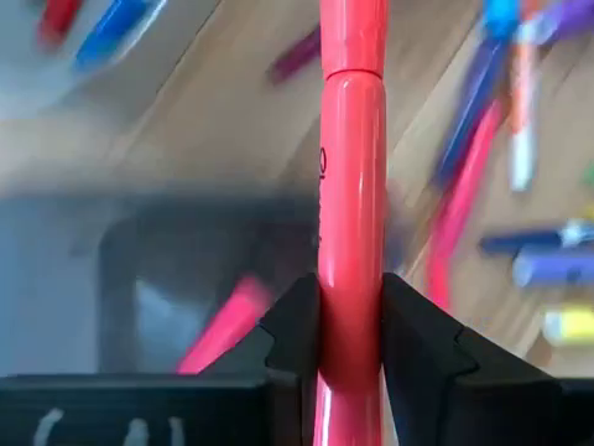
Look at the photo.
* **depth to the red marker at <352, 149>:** 8.9 cm.
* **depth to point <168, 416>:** 3.5 cm.
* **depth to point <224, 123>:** 20.6 cm.
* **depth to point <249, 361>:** 6.1 cm.
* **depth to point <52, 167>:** 19.9 cm.
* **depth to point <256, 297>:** 20.9 cm.
